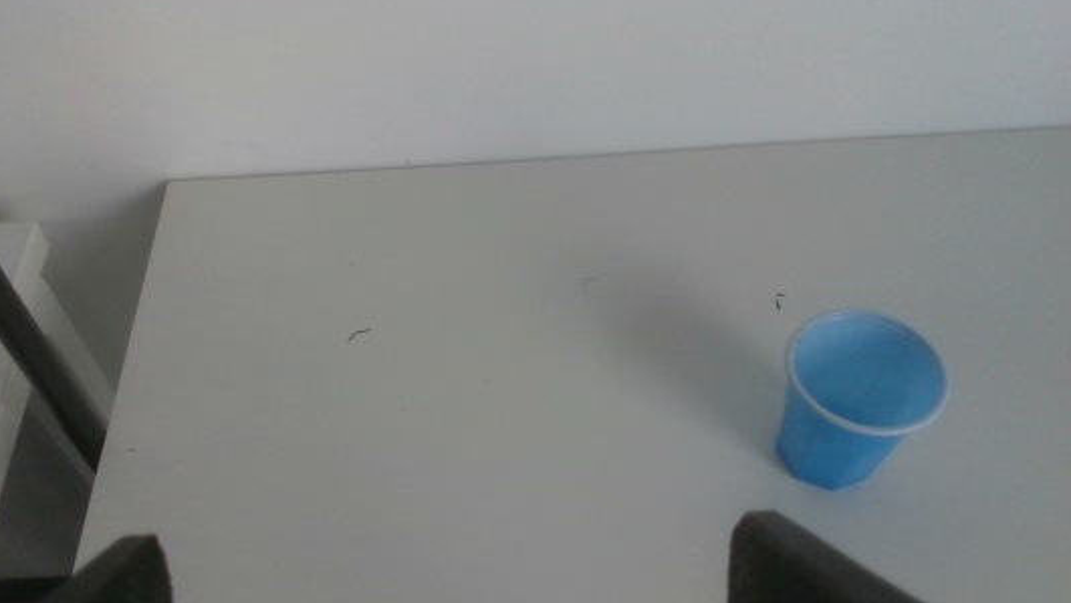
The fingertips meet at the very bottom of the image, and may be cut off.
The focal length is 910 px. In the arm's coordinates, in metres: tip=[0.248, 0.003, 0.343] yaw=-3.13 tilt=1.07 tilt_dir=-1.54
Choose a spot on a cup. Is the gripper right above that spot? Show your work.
Cup: at (866, 372)
Going straight down, the gripper lands: below the picture
Offset right in the picture ≈ 0.202 m
Offset up in the picture ≈ 0.228 m
Picture right, in the arm's axes = (cos(yaw), sin(yaw)) = (cos(-3.13), sin(-3.13)) = (-1.000, -0.012)
Picture up, in the arm's axes = (-sin(yaw), cos(yaw)) = (0.012, -1.000)
Move = offset right × picture right + offset up × picture up = 0.202 × (-1.000, -0.012) + 0.228 × (0.012, -1.000) = (-0.199, -0.230) m
Goal = tip + move = (0.248, 0.003) + (-0.199, -0.230) = (0.049, -0.227) m
Length of the move = √((-0.199)² + (-0.230)²) = 0.304 m
Lined up (within 0.02 m)? 0.304 ≥ 0.02, so no
